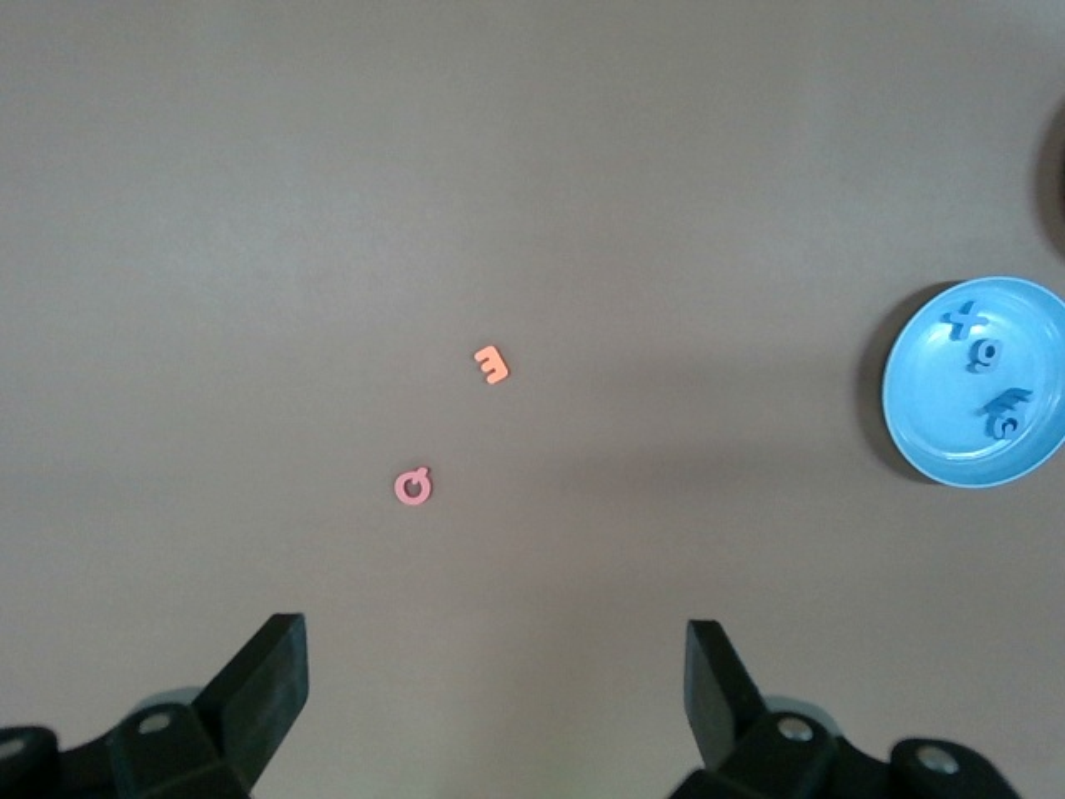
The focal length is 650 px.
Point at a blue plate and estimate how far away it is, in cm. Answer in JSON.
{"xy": [927, 436], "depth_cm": 62.1}
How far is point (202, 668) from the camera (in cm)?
63.2
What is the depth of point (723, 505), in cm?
62.8
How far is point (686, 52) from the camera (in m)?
0.559
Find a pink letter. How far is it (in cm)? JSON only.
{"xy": [413, 485], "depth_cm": 60.6}
